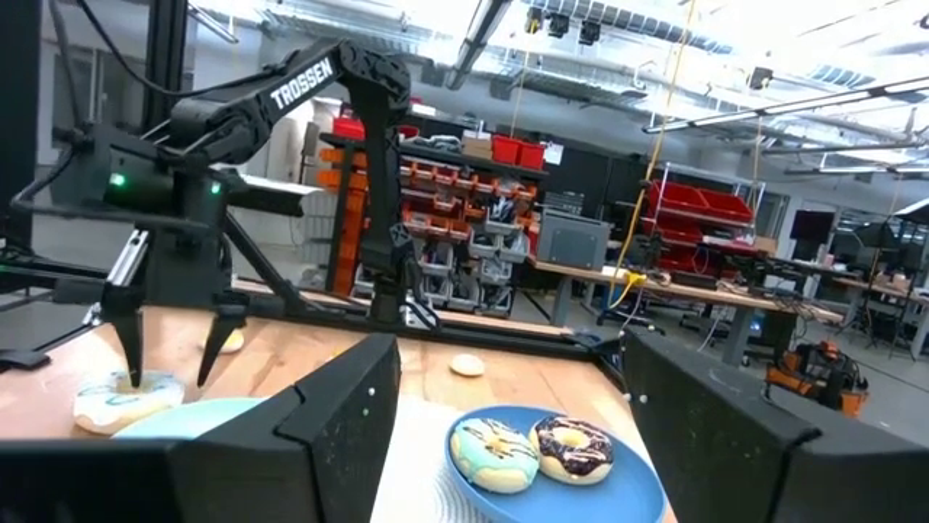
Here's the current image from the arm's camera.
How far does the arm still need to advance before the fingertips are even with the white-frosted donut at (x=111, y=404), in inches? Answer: 9.4 inches
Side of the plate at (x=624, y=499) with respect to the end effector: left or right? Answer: right
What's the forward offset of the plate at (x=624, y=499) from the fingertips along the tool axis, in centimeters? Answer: 21.6 centimeters
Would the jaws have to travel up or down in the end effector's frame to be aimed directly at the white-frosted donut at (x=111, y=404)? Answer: down
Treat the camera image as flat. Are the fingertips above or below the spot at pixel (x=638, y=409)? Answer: above
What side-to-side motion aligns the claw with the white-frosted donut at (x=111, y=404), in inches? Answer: 12.6 inches left
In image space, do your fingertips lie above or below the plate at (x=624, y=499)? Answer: above
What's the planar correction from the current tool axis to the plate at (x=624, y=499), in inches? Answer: 5.1 inches right; 11.1 inches down
